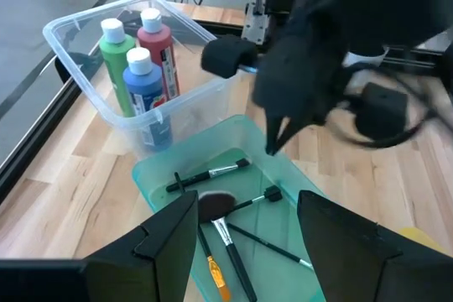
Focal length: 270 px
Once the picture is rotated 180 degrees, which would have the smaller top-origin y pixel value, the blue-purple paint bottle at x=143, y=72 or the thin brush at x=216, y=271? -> The thin brush.
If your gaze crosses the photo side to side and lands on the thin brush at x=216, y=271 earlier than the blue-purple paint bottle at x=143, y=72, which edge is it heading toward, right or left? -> Left.
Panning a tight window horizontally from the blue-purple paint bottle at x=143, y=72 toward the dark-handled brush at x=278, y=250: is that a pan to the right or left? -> Right.
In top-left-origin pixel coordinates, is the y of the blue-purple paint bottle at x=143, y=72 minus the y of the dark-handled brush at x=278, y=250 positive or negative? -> Negative.
